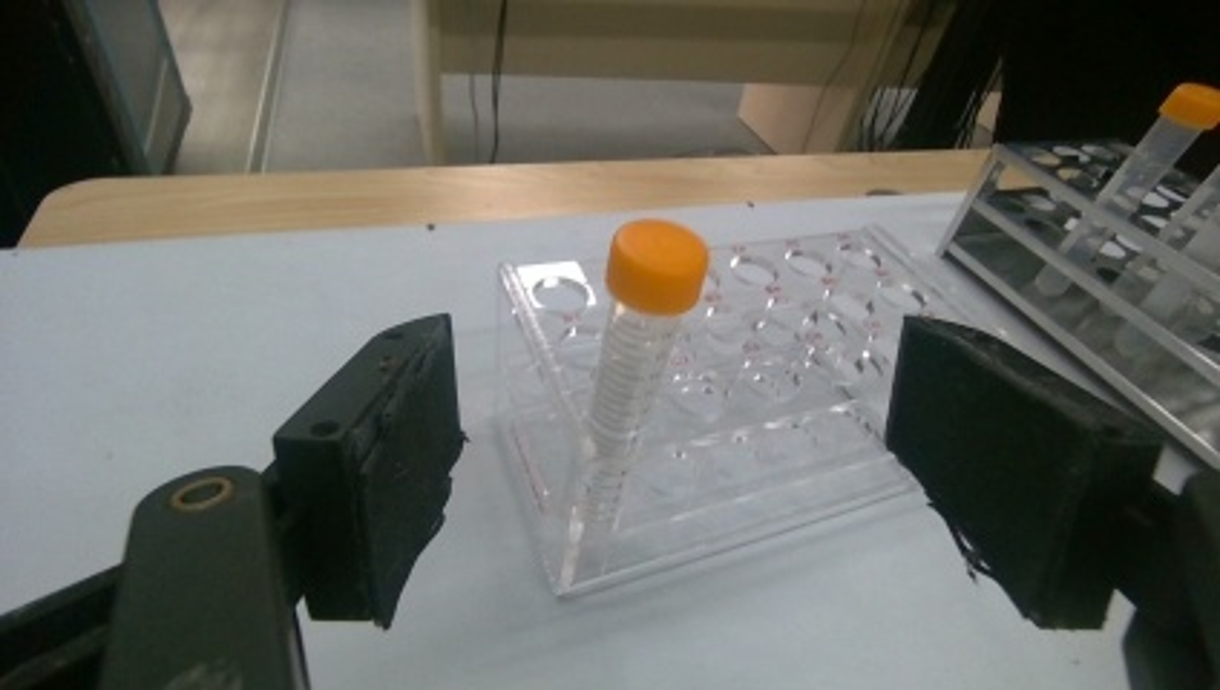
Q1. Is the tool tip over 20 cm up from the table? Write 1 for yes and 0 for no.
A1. 0.

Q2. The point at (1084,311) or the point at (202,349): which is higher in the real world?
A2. point at (1084,311)

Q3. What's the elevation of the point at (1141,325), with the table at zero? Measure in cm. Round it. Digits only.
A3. 4

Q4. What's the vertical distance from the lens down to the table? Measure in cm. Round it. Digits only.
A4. 19

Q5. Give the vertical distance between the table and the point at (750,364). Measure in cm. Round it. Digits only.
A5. 7

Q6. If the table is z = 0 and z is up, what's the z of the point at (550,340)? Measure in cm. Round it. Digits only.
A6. 7

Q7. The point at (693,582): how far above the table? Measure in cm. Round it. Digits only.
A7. 0

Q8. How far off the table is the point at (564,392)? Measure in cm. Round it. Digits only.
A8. 7

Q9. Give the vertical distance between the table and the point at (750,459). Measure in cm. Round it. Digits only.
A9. 4

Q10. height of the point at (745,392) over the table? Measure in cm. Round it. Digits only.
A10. 7

